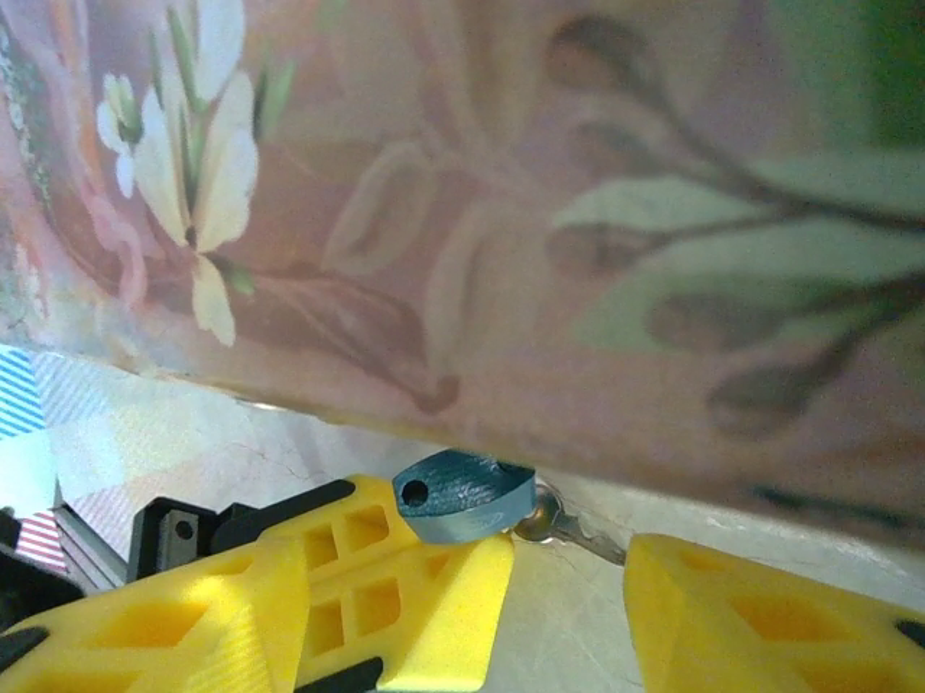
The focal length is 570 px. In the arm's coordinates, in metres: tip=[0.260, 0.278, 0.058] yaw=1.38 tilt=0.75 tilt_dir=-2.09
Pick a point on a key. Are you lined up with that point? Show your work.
Key: at (551, 523)
Going straight down, the gripper lands at: (605, 464)
Error right in the image ≈ -0.013 m
Error up in the image ≈ -0.020 m
Image right, in the arm's axes = (cos(yaw), sin(yaw)) = (cos(1.38), sin(1.38)) = (0.190, 0.982)
Image up, in the arm's axes = (-sin(yaw), cos(yaw)) = (-0.982, 0.190)
Move = error right · image right + error up · image up = -0.013 · (0.190, 0.982) + (-0.020) · (-0.982, 0.190) = (0.017, -0.017) m
New position = tip + move = (0.260, 0.278) + (0.017, -0.017) = (0.277, 0.261) m
Length of the move = √(0.017² + (-0.017)²) = 0.024 m
Lined up (within 0.02 m)? 0.024 ≥ 0.02, so no
